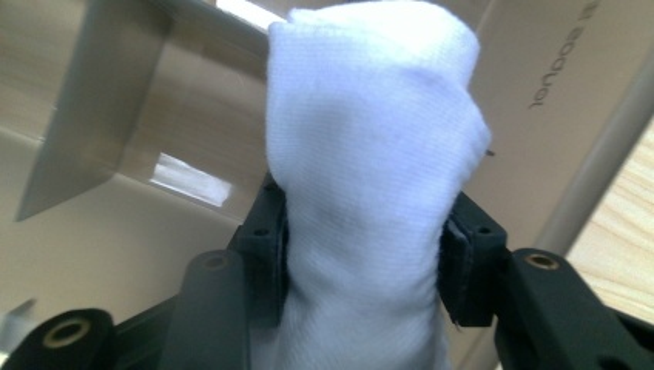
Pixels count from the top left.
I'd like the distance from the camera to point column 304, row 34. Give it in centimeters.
7.1 cm
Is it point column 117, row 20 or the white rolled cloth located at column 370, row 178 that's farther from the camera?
Point column 117, row 20
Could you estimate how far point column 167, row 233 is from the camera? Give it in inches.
4.7 in
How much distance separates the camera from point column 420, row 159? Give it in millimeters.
69 mm
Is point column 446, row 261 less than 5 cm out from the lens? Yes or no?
No
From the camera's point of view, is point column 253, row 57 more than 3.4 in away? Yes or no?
Yes
